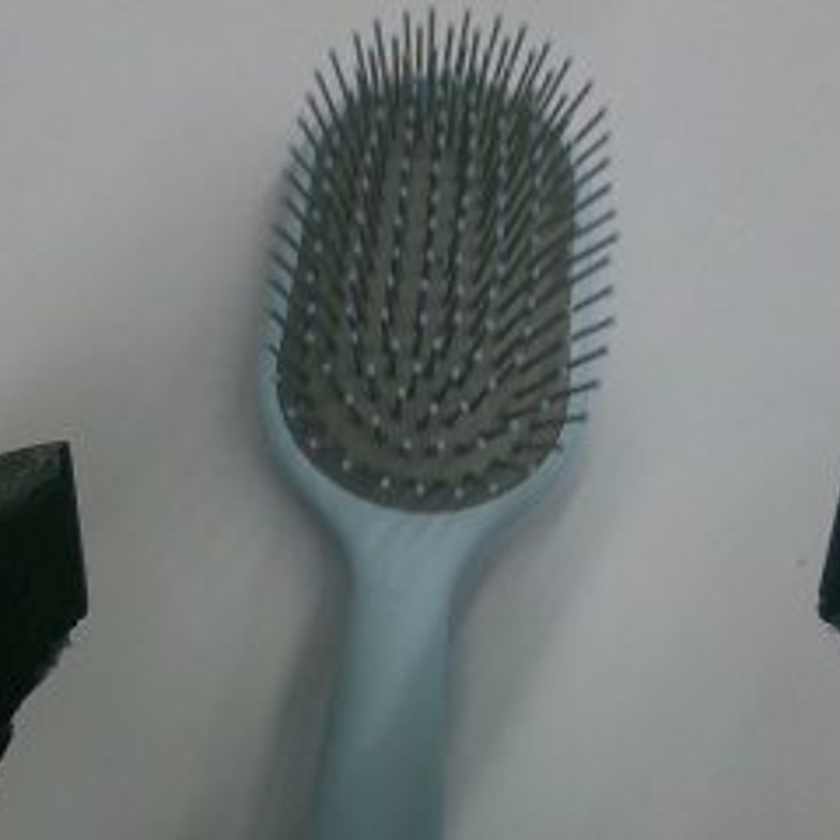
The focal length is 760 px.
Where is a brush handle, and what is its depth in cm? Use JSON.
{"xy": [376, 799], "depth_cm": 13.8}
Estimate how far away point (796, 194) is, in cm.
19.9
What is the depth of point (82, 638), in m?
0.159
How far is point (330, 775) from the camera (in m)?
0.141
